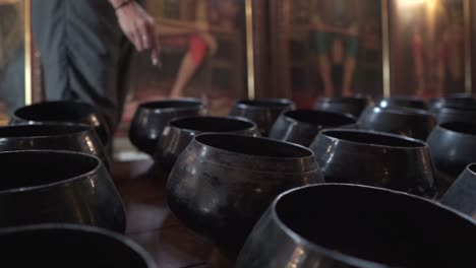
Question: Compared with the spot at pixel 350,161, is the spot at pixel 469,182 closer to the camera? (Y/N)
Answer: Y.

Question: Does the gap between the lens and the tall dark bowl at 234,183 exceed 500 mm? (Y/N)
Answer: Y.

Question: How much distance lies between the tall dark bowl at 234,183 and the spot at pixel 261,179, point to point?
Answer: Approximately 42 mm.

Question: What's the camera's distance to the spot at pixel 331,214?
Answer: Approximately 1036 mm.

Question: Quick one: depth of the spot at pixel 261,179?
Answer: Approximately 1106 mm.

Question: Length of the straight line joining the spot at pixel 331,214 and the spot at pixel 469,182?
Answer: Approximately 226 mm.

